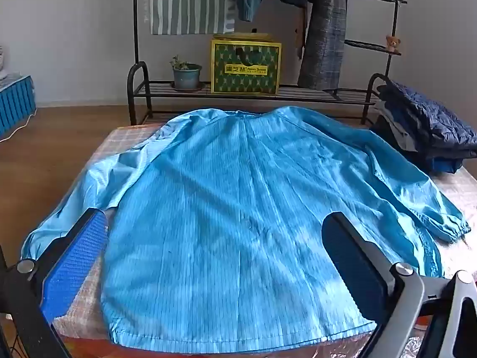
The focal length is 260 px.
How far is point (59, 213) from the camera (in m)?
0.484
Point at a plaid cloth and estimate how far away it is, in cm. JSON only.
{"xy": [324, 48], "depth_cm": 105.4}
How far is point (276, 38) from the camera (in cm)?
139.9
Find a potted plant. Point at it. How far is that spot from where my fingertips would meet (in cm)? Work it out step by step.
Where the fingertips would meet: pixel (210, 208), depth ~ 13.1 cm
Potted plant: pixel (186, 73), depth ~ 129.3 cm
Forward = object depth - fingertip depth = 129.3 - 13.1 = 116.2 cm
Right of the fingertips ~ -12.5 cm
Down from the fingertips ~ -37.9 cm
Straight-line distance = sqrt(forward**2 + right**2 + down**2) = sqrt(116.2**2 + (-12.5)**2 + (-37.9)**2) = 122.9 cm
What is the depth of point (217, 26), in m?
1.186
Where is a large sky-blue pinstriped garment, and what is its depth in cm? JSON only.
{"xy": [216, 261], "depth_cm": 37.7}
